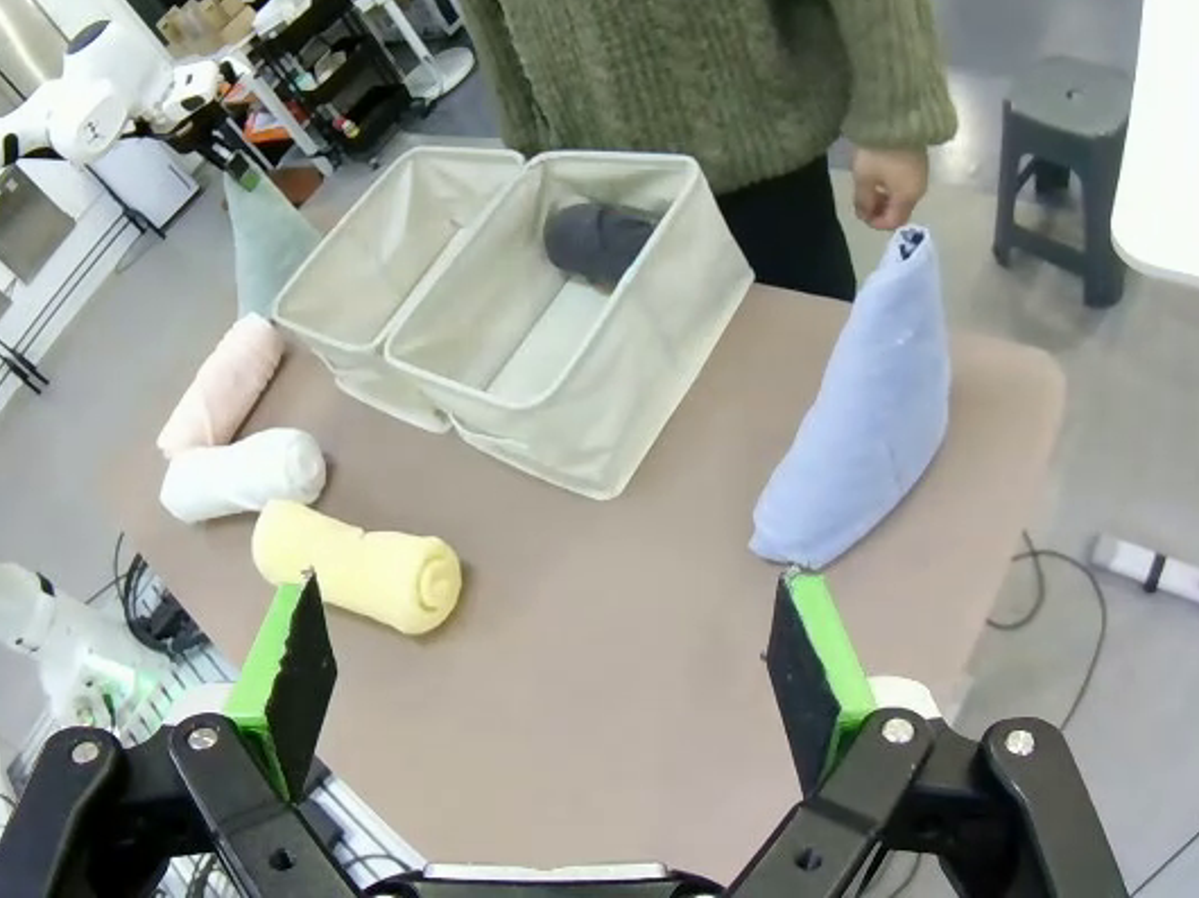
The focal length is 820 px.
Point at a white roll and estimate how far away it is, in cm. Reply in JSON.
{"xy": [218, 480], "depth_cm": 87.0}
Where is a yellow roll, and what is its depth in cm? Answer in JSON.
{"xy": [399, 580], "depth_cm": 66.9}
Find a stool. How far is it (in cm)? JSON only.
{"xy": [1066, 111], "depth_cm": 134.5}
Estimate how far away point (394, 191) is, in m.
0.980
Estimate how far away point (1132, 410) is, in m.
1.337
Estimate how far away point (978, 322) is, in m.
1.637
